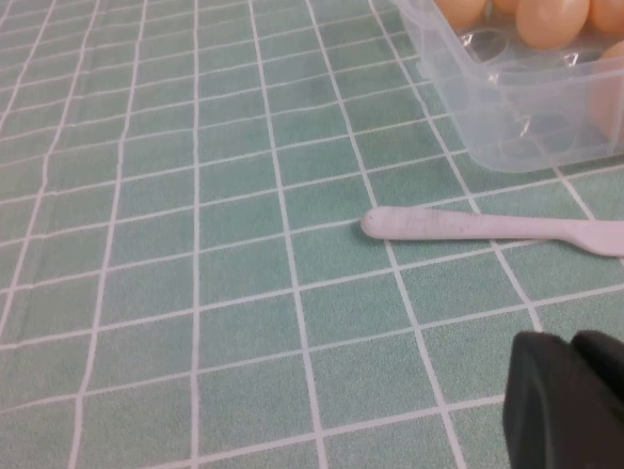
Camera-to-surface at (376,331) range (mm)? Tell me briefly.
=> Somewhere near 281 millimeters.
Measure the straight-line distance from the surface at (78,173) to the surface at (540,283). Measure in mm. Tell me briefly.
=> ~295 millimeters
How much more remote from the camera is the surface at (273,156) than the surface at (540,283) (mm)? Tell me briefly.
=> 115 millimeters.
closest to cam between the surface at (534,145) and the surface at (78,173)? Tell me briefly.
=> The surface at (534,145).
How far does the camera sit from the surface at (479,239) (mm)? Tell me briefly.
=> Roughly 312 millimeters from the viewpoint.
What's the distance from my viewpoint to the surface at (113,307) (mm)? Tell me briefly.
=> 324 millimeters from the camera.
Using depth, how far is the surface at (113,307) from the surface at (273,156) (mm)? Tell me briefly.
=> Around 135 millimeters, point to point.
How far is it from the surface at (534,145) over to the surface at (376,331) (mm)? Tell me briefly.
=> It comes to 131 millimeters.
